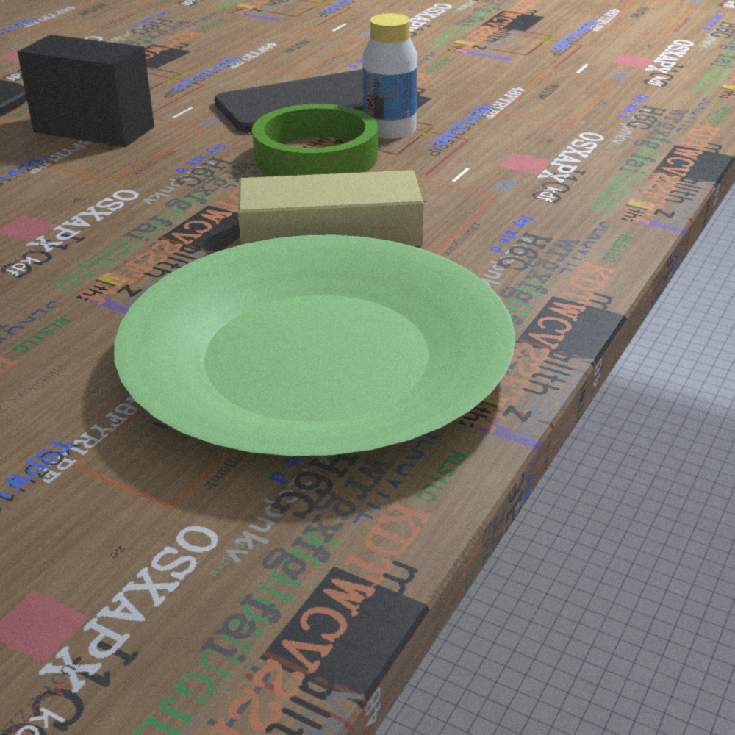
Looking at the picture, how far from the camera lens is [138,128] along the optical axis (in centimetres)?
84.2

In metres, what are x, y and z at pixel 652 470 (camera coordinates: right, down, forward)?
(0.465, 0.169, 1.743)

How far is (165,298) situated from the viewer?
61.3 centimetres

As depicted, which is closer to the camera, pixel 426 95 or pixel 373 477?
pixel 373 477

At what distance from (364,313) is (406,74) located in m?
0.274

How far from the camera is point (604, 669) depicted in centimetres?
141.5

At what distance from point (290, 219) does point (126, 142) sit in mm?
225

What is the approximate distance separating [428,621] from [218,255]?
0.291 metres

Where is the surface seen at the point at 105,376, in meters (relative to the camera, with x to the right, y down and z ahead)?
(-0.142, 0.005, 0.579)

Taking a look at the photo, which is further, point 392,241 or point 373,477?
point 392,241

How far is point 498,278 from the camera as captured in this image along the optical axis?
66.1cm

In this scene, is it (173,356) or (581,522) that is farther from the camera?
(581,522)

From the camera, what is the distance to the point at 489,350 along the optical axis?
0.566 metres

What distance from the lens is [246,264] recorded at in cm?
64.7

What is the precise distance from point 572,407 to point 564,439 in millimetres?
18

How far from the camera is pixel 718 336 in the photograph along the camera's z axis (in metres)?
2.064

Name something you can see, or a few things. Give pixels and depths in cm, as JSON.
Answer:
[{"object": "bottle", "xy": [390, 76], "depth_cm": 81.1}]

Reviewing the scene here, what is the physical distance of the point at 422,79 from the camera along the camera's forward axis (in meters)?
0.946
